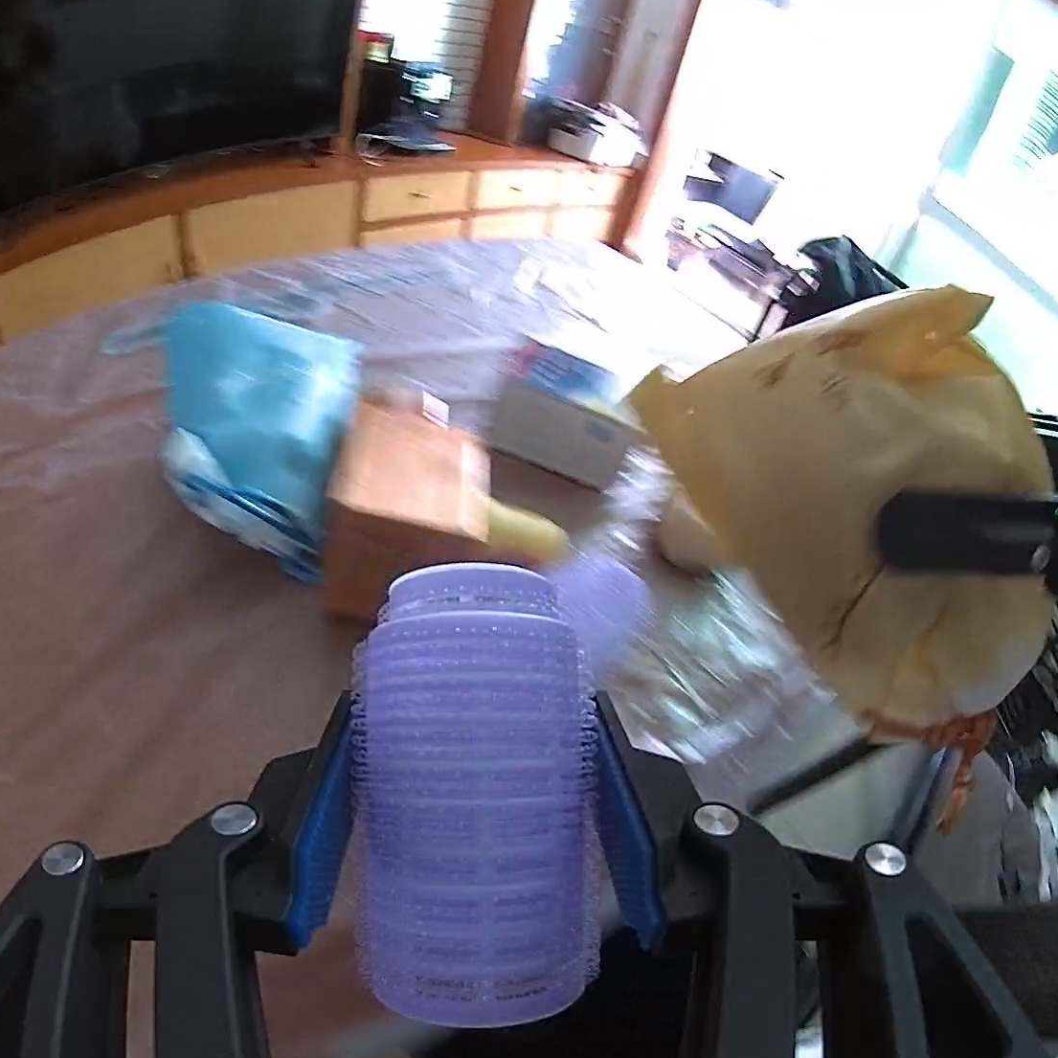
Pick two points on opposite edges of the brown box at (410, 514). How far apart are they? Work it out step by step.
Real size ~ 4.9 cm
Opposite edges: (328, 509), (487, 519)
Size in pixels = sqrt((487 - 328)**2 + (519 - 509)**2) = 159 px
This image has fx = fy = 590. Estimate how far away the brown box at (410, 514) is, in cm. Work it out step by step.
Distance from the camera = focal length * real size / size in pixels = 590 * 4.9 / 159 = 18.2 cm
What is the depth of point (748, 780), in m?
0.21
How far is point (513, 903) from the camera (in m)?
0.09
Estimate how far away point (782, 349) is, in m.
0.12
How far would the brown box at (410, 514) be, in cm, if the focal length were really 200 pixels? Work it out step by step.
Distance from the camera = focal length * real size / size in pixels = 200 * 4.9 / 159 = 6.2 cm
